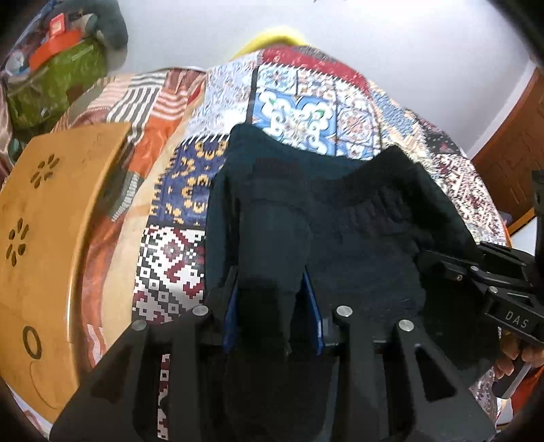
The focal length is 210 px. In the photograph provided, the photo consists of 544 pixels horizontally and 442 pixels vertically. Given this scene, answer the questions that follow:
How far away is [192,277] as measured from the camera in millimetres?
181

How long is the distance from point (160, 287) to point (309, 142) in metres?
0.254

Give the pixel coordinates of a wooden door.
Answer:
(510, 136)

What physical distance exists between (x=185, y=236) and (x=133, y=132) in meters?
0.327

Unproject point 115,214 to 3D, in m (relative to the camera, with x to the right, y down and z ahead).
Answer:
(-0.248, -0.009, 0.261)

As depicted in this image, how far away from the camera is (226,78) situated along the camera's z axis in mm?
290

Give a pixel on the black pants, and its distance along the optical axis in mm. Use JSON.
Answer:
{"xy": [357, 221], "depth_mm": 163}

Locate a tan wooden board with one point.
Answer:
(51, 221)

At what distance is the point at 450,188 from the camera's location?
304mm

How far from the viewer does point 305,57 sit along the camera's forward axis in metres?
0.313

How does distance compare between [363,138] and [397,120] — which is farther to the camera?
[397,120]

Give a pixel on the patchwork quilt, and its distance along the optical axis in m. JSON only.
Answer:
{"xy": [299, 112], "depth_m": 0.278}

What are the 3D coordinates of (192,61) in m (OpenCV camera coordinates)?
(-0.429, -0.848, 0.818)

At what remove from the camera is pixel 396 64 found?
0.839 metres

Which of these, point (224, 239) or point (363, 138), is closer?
point (224, 239)

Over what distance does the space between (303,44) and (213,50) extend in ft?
1.537

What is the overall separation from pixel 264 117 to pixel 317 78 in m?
0.139

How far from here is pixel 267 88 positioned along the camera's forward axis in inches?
10.75

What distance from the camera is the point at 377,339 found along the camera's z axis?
0.063 meters

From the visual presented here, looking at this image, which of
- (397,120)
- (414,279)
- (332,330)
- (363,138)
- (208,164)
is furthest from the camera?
(397,120)

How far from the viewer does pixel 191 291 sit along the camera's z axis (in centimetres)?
17.5
